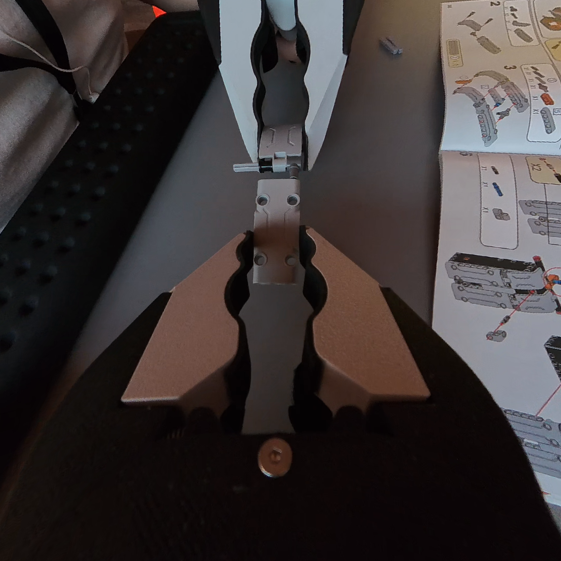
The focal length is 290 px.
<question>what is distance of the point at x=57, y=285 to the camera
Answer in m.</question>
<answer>About 0.185 metres.</answer>
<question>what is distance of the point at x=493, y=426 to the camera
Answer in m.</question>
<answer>About 0.061 metres.</answer>
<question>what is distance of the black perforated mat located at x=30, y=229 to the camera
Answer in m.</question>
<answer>About 0.206 metres.</answer>
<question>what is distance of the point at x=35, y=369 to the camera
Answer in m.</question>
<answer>About 0.174 metres.</answer>
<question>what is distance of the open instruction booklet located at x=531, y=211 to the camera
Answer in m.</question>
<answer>About 0.161 metres.</answer>
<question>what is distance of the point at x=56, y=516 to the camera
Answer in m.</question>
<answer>About 0.050 metres.</answer>
